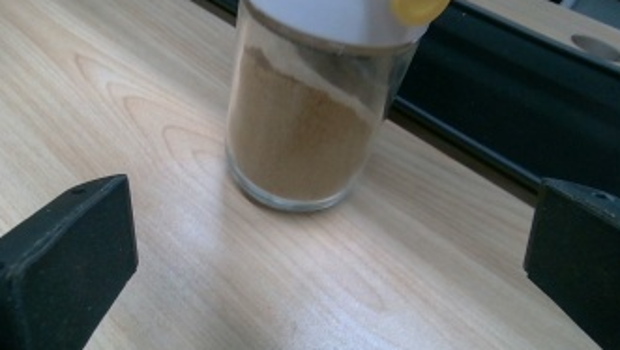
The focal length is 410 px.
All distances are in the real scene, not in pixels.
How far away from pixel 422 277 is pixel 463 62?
0.151 m

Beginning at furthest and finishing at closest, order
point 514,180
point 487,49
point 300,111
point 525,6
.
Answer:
point 525,6 → point 487,49 → point 514,180 → point 300,111

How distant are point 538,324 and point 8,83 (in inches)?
8.51

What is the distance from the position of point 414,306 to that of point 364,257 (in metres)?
0.021

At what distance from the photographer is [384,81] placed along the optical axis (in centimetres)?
10.9

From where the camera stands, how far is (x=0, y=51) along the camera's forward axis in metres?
0.174

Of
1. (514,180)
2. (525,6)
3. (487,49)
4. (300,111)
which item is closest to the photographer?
(300,111)

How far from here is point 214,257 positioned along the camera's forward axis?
4.90 inches

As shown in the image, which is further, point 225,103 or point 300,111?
point 225,103

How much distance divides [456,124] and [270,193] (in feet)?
0.325

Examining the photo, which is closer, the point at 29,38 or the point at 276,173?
the point at 276,173

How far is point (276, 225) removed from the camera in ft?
0.454

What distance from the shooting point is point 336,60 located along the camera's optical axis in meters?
0.098

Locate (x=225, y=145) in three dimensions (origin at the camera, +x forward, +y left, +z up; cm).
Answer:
(14.7, 3.1, 1.1)

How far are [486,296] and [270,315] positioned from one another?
72 mm

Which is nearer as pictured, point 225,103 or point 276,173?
point 276,173

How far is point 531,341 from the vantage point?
5.04 inches

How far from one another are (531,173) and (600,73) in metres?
0.149

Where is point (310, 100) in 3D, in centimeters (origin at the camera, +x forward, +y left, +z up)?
(10.9, 0.0, 2.0)

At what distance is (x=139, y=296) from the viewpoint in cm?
11.0

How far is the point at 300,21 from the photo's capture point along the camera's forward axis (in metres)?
0.091

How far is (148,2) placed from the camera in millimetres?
239

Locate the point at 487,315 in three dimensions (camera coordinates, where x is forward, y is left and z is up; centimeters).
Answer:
(13.2, -5.6, -4.4)
